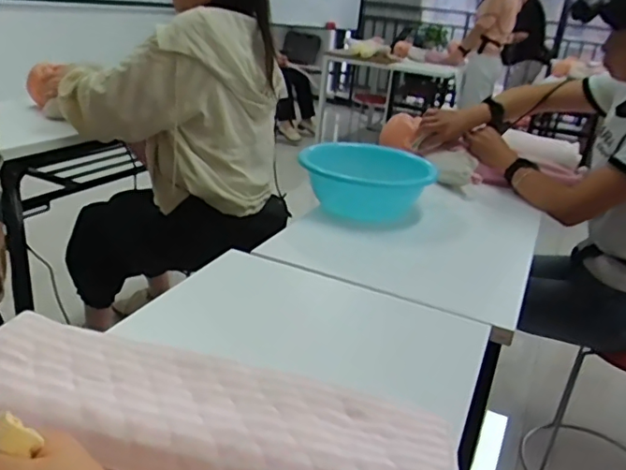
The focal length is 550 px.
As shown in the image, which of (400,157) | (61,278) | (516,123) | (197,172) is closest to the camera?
(400,157)

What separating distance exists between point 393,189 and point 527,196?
1.414 ft

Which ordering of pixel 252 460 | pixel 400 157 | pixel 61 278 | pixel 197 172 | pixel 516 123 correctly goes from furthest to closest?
1. pixel 61 278
2. pixel 516 123
3. pixel 197 172
4. pixel 400 157
5. pixel 252 460

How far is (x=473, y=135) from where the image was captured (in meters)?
1.35

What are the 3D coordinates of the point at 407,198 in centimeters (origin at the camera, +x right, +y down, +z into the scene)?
(17.3, -6.6, 101.4)

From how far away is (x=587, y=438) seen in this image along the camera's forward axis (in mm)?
1711

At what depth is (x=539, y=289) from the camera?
134.0 centimetres

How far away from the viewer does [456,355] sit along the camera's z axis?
2.428 feet

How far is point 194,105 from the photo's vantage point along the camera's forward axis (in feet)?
4.07

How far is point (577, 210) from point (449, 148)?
32.0 centimetres

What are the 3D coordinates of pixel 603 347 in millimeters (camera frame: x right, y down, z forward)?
(695, 270, 1325)

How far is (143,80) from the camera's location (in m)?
1.19

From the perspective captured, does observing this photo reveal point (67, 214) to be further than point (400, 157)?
Yes

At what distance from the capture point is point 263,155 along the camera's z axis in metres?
1.46

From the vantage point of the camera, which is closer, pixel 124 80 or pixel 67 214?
pixel 124 80

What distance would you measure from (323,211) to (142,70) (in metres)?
0.50

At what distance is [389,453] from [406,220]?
64.9 centimetres

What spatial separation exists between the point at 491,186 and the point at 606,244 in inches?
10.78

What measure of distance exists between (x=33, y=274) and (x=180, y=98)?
56.0cm

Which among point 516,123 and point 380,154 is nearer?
point 380,154

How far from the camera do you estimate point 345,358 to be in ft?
2.52

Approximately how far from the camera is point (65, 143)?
4.510ft

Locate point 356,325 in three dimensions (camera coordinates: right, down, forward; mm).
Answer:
(59, 124, 757)
